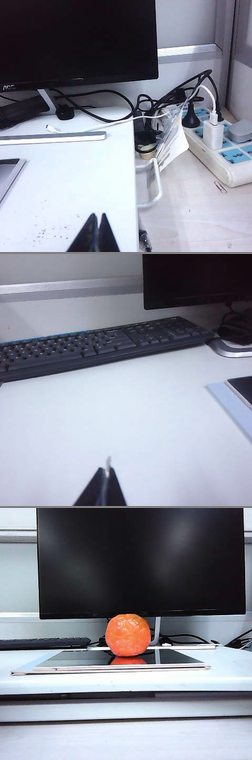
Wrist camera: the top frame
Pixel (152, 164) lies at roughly 39.3 cm from the camera.
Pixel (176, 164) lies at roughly 42.1 cm from the camera.
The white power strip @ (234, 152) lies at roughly 38.5 cm from the camera.
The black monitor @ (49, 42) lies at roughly 40.2 cm from the camera.
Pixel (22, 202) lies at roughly 28.8 cm from the camera.
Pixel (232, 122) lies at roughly 55.0 cm from the camera.
